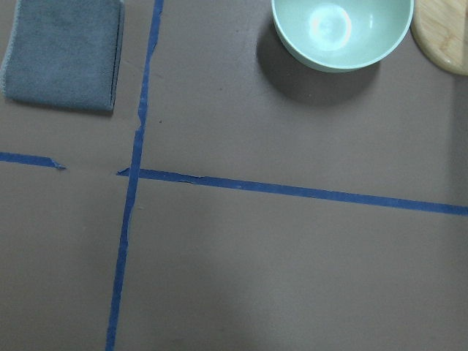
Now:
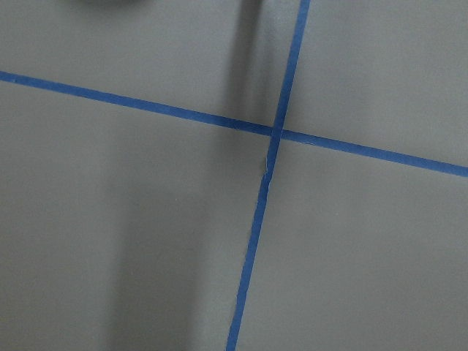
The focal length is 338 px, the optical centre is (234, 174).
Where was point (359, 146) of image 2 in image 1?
out of view
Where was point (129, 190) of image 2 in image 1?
[366, 286]
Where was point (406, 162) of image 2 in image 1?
out of view
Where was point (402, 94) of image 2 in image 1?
out of view
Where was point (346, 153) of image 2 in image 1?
out of view
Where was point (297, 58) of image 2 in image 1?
out of view
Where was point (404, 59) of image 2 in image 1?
out of view
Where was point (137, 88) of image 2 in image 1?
[363, 184]
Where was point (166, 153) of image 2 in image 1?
[399, 245]
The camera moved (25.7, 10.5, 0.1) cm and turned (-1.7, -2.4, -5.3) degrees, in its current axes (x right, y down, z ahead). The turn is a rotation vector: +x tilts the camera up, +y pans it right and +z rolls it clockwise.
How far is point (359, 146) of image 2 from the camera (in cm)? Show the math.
Match in image 1: out of view, so can't triangulate
Depth ≈ 35.2 cm
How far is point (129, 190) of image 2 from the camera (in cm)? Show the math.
Match in image 1: (366, 286)
Lens distortion: small
Without the rotation = (366, 286) rotated by (1.7, 2.4, 5.3) degrees = (371, 289)
Shift in x = 371 - 129 = 242 px
Pixels from centre = 371 - 234 = 137 px
Depth = (focal length · move right - pixels from centre · move ahead) / shift = (338 · 25.7 - 137 · 0.1) / 242 = (8686.6 - 13.7) / 242 = 8672.9 / 242 = 35.8 cm
